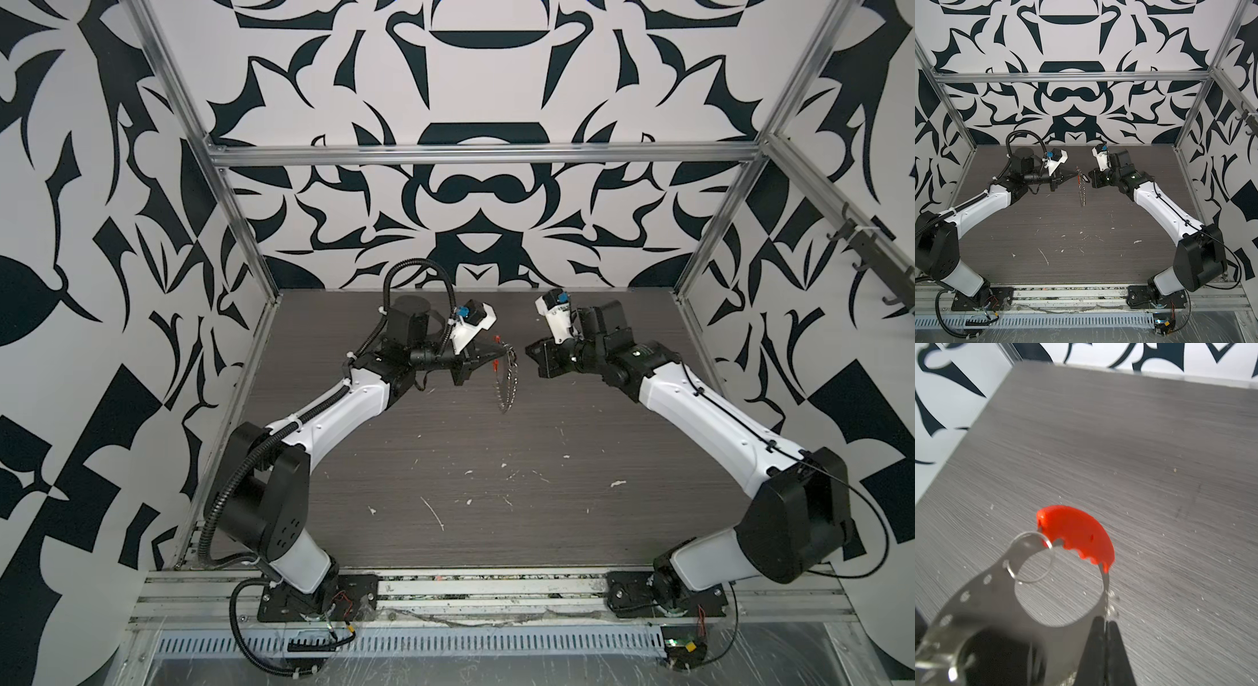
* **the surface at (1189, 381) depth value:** 37.9 cm
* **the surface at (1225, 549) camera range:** 26.4 cm
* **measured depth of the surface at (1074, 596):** 33.3 cm
